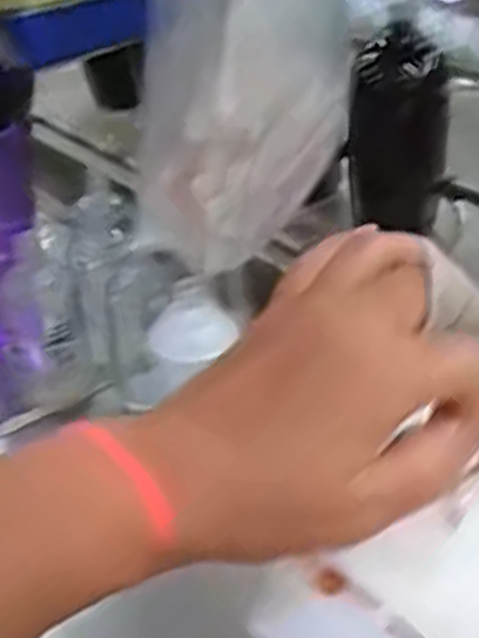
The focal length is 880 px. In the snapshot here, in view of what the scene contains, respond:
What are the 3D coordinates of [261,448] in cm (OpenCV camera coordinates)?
(0.7, 3.8, 26.6)

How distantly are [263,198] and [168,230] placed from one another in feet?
0.22

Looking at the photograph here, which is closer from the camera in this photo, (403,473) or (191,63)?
(403,473)

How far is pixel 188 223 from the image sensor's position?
505 mm

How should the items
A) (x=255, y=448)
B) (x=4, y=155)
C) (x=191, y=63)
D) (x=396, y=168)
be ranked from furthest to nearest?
1. (x=396, y=168)
2. (x=4, y=155)
3. (x=191, y=63)
4. (x=255, y=448)

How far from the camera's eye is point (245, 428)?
10.67 inches

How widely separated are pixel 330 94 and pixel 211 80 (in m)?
0.11

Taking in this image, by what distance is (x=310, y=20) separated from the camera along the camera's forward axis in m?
0.51

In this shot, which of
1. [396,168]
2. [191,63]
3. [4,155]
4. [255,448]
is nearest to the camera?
[255,448]

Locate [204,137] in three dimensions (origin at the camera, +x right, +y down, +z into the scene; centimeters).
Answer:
(-1.9, -10.2, 49.1)

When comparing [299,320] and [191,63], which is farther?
[191,63]

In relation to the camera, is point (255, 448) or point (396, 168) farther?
point (396, 168)

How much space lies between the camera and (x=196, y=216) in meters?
0.50

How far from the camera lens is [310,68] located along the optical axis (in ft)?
1.74

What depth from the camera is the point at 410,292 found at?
0.975 feet

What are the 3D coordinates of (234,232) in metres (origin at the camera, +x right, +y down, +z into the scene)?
(-0.003, -0.052, 0.530)

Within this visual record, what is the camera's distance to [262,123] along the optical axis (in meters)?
0.52

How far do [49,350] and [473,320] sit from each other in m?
0.35

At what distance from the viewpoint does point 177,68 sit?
469 millimetres

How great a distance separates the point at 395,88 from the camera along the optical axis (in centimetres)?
67.8

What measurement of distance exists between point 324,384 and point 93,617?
256 millimetres

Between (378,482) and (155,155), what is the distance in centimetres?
27.4

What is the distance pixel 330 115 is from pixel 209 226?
127mm
